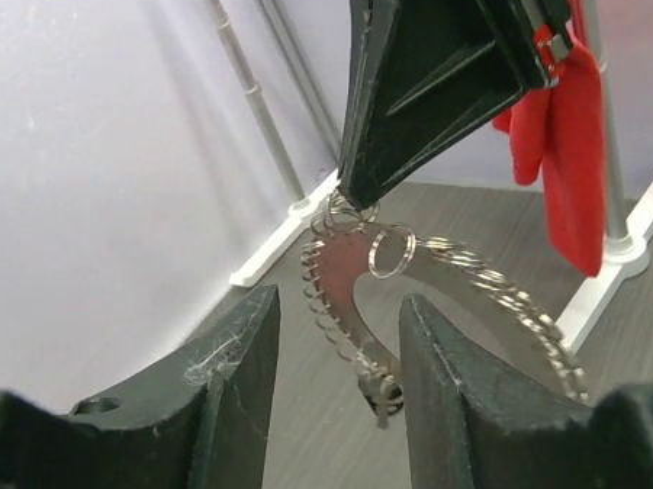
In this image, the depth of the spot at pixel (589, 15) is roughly 0.470 metres.
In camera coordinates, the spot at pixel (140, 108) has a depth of 0.819 metres.
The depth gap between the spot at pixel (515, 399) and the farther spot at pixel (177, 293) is 0.827 metres.
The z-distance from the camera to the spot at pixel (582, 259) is 0.514 metres.
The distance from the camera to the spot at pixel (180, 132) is 0.870 metres.
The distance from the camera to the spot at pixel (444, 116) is 0.219 metres.
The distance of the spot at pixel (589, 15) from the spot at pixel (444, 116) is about 0.340 metres.
